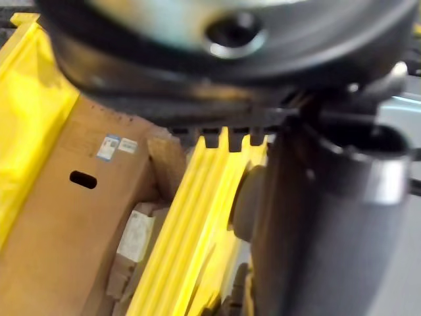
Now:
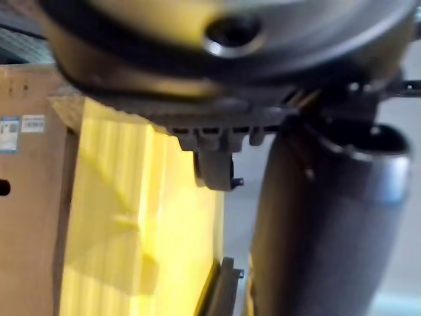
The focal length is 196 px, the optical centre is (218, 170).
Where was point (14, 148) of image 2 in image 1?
[109, 158]
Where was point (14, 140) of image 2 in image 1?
[111, 153]
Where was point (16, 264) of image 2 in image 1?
[77, 240]
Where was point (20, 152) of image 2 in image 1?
[111, 162]
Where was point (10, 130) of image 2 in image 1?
[111, 145]
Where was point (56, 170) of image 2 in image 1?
[132, 183]
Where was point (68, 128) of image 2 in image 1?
[149, 156]
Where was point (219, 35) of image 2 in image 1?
on the gripper
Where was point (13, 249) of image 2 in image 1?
[79, 229]
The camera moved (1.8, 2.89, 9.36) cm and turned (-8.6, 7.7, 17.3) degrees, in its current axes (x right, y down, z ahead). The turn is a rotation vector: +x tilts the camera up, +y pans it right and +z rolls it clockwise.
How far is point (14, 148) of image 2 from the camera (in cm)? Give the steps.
Same point in image 1: (109, 158)
Lens distortion: small
Without the rotation = (109, 158) rotated by (8.6, -7.7, -17.3) degrees = (68, 167)
Shift in x = 68 − 14 = 54 px
Pixels from centre = 68 − 218 = -150 px
Depth = (focal length × move right − pixels from centre × move ahead) ÷ shift = (196 × 1.8 − (-150) × 9.36) ÷ 54 = (352.8 − (-1404)) ÷ 54 = 1756.8 ÷ 54 = 32.5 cm
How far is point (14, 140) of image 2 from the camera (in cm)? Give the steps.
Same point in image 1: (111, 153)
Lens distortion: small
Without the rotation = (111, 153) rotated by (8.6, -7.7, -17.3) degrees = (68, 161)
Shift in x = 68 − 14 = 54 px
Pixels from centre = 68 − 218 = -150 px
Depth = (focal length × move right − pixels from centre × move ahead) ÷ shift = (196 × 1.8 − (-150) × 9.36) ÷ 54 = (352.8 − (-1404)) ÷ 54 = 1756.8 ÷ 54 = 32.5 cm
